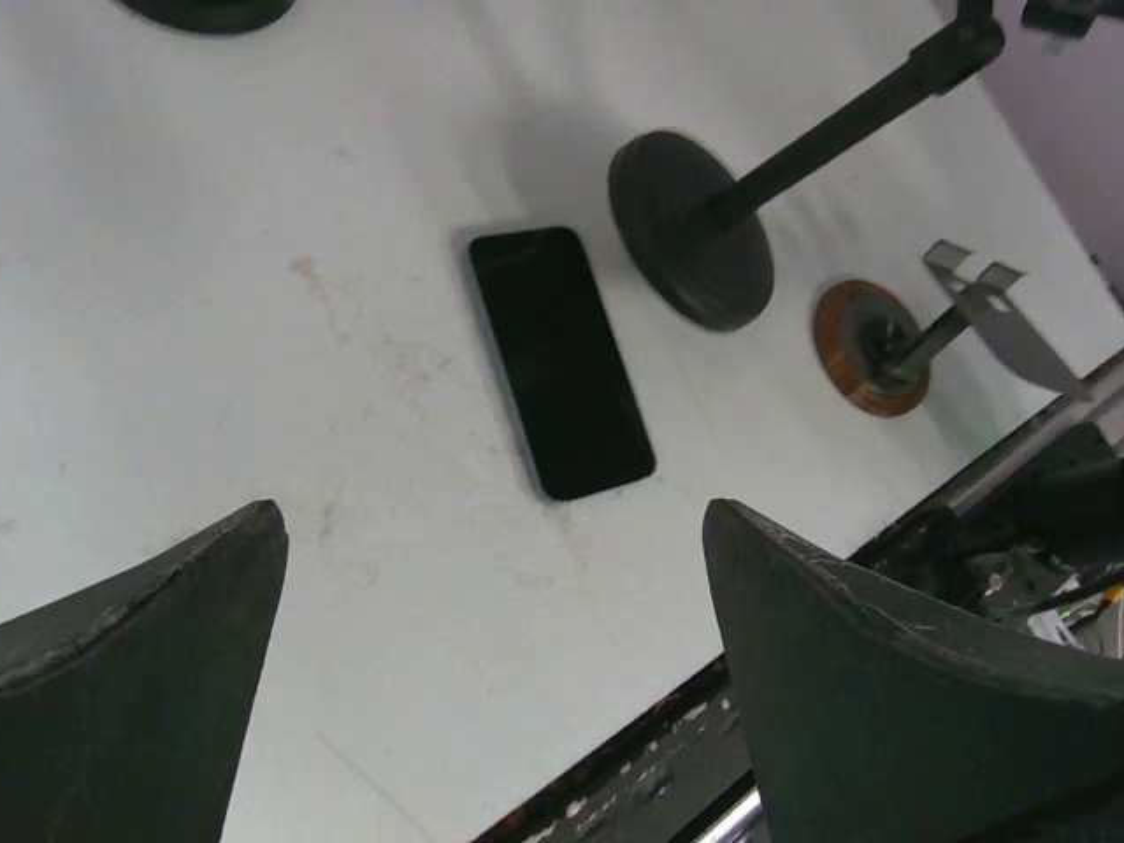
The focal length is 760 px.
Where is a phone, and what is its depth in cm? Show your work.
Position in the image: (533, 271)
Edges: (522, 232), (602, 491)
Span in the image = √((602 − 522)² + (491 − 232)²) = 271 px
Real span ≈ 14.4 cm
Distance = focal length × real span ÷ span in the image = 760 × 14.4 ÷ 271 = 40.4 cm
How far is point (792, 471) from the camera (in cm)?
44.0
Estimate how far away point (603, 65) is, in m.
0.476
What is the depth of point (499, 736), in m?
0.338
